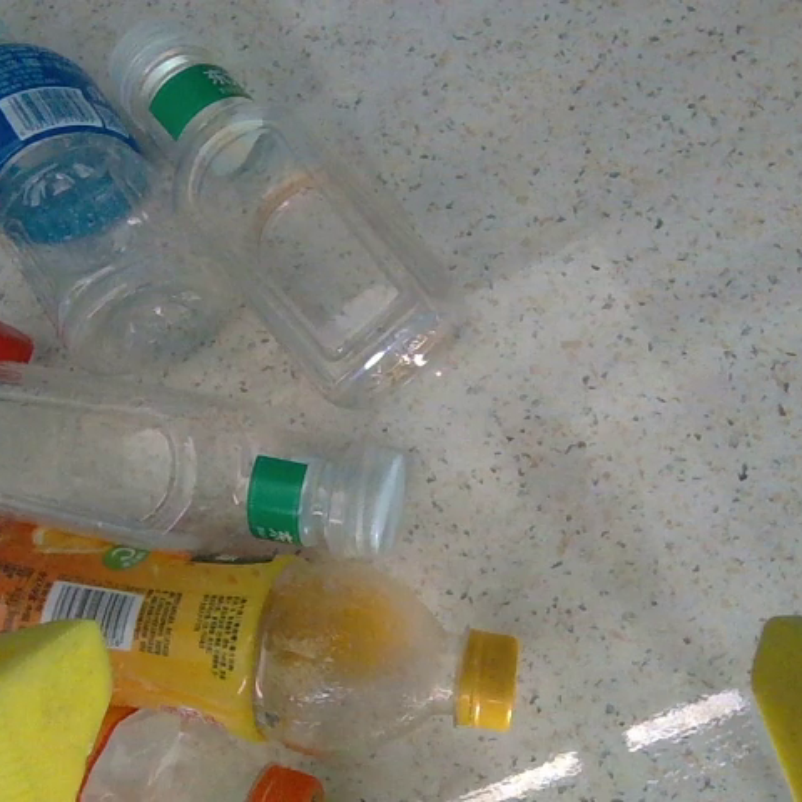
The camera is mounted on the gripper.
<question>With respect to the image's vertical axis, is the yellow-labelled juice bottle at (318, 659) displaced down or up from the blue-labelled bottle at (50, 166)?</question>
<answer>Down</answer>
<question>Which horizontal direction in the frame leads the yellow cap at (492, 655) to the blue-labelled bottle at (50, 166)?</question>
<answer>Left</answer>
<question>Would translating the gripper in the image's +x direction increase its horizontal distance from the yellow-labelled juice bottle at (318, 659)?</question>
<answer>Yes</answer>
